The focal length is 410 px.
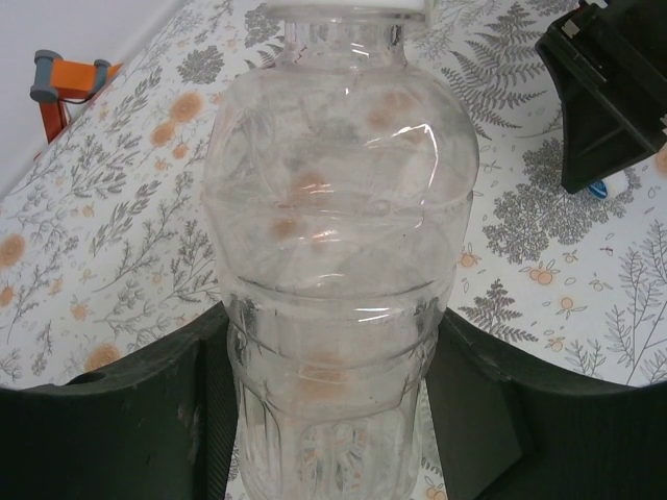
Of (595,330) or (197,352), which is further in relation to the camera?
(595,330)

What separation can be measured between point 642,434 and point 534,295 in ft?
0.997

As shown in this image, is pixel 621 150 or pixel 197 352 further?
pixel 621 150

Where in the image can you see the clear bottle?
[339,207]

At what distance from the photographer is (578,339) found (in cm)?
30.1

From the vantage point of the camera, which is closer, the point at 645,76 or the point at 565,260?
the point at 645,76

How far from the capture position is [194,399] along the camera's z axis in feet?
0.302

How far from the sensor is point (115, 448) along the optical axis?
61 millimetres

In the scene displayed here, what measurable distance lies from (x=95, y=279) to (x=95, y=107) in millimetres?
233

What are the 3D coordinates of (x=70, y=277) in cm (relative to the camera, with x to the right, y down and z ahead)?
(-28.0, 2.9, 43.8)

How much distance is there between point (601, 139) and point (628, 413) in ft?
0.946

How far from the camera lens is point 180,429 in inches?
3.31

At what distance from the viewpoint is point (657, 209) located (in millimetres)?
315

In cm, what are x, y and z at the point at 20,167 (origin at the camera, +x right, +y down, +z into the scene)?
(-40.3, -10.9, 52.6)

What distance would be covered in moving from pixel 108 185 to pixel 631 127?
0.488 m

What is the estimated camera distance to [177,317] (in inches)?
15.38

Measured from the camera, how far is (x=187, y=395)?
8.8 cm

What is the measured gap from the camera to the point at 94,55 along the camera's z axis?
1.729ft
